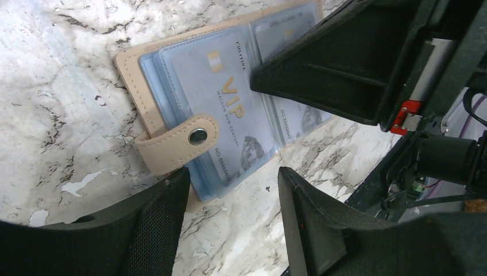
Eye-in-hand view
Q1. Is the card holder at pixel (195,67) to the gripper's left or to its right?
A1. left

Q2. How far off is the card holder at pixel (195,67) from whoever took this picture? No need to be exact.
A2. about 146 mm

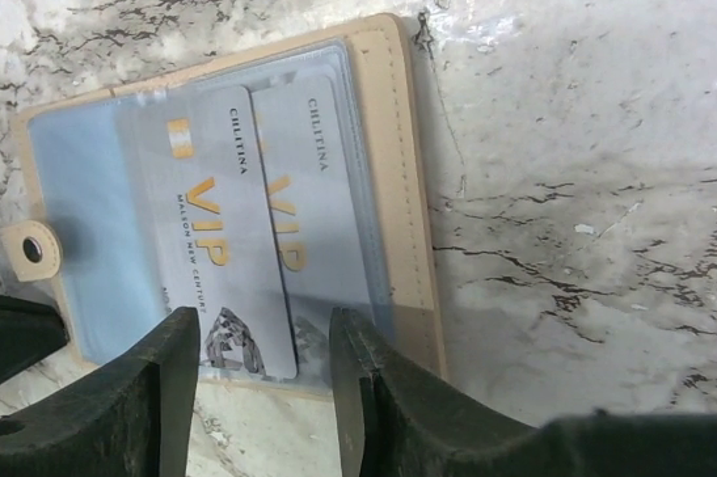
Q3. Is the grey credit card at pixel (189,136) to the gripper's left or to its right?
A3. left

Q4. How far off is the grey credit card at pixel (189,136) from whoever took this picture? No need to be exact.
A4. about 171 mm

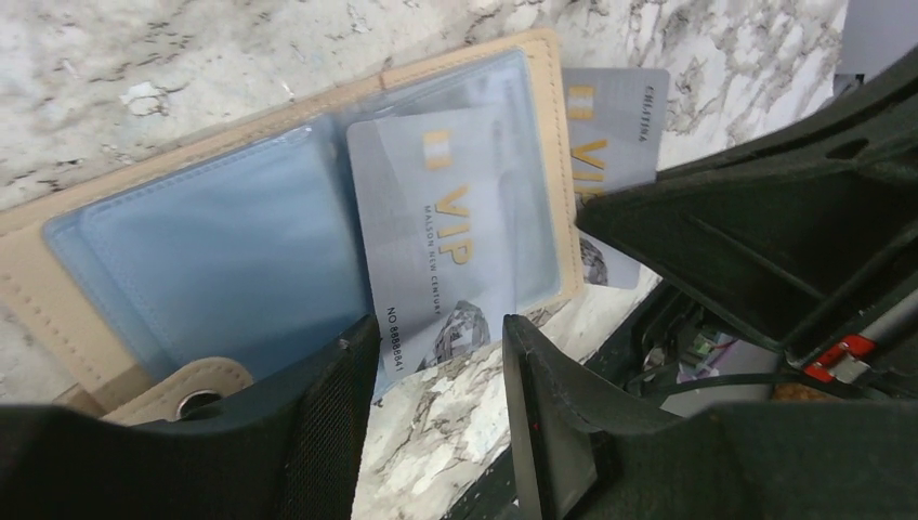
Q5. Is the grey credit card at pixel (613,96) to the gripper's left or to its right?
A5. right

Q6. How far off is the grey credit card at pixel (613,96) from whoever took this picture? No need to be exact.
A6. about 155 mm

